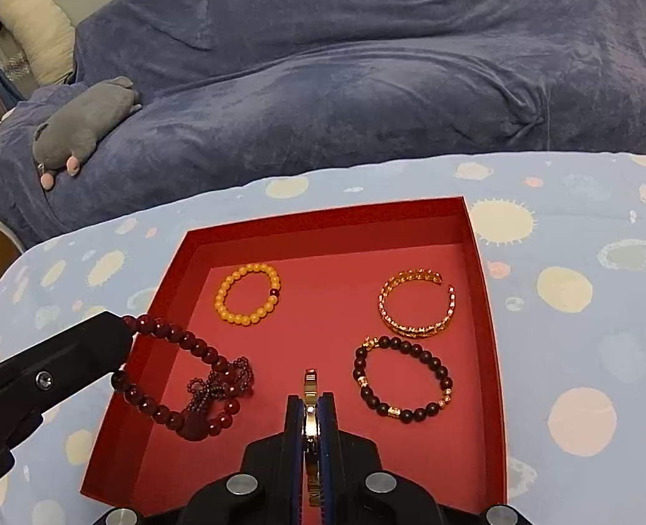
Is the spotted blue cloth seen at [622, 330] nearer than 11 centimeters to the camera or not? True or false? false
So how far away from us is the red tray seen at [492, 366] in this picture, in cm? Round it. about 19 centimeters
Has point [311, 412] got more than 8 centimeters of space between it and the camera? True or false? true
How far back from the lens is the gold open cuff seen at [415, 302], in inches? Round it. about 11 inches
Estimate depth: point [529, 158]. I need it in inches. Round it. about 15 inches
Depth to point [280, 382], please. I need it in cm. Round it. about 26 centimeters
